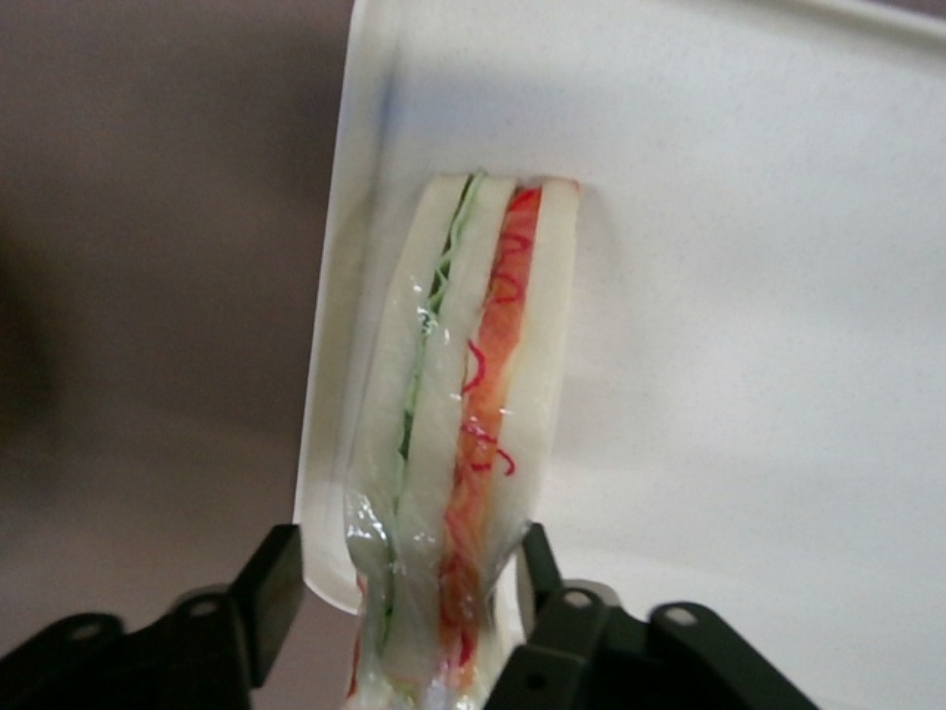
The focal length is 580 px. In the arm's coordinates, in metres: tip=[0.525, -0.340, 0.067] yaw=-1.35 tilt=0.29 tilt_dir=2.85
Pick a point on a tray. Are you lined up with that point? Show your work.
Tray: pixel (738, 296)
Where the gripper would land: (434, 546)
Offset right in the picture ≈ 0.088 m
Offset up in the picture ≈ 0.059 m
Picture right, in the arm's axes = (cos(yaw), sin(yaw)) = (cos(-1.35), sin(-1.35)) = (0.219, -0.976)
Picture up, in the arm's axes = (-sin(yaw), cos(yaw)) = (0.976, 0.219)
Move = offset right · picture right + offset up · picture up = 0.088 · (0.219, -0.976) + 0.059 · (0.976, 0.219) = (0.077, -0.073) m
New position = tip + move = (0.525, -0.340) + (0.077, -0.073) = (0.602, -0.413) m
Distance to move = √(0.077² + (-0.073)²) = 0.106 m
Lined up (within 0.02 m)? 0.106 ≥ 0.02, so no
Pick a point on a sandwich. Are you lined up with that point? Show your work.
Sandwich: pixel (466, 444)
Where the gripper would land: (434, 546)
Offset right in the picture ≈ 0.009 m
Offset up in the picture ≈ 0.035 m
Picture right, in the arm's axes = (cos(yaw), sin(yaw)) = (cos(-1.35), sin(-1.35)) = (0.219, -0.976)
Picture up, in the arm's axes = (-sin(yaw), cos(yaw)) = (0.976, 0.219)
Move = offset right · picture right + offset up · picture up = 0.009 · (0.219, -0.976) + 0.035 · (0.976, 0.219) = (0.036, -0.001) m
New position = tip + move = (0.525, -0.340) + (0.036, -0.001) = (0.561, -0.341) m
Distance to move = √(0.036² + (-0.001)²) = 0.036 m
Lined up (within 0.02 m)? 0.036 ≥ 0.02, so no
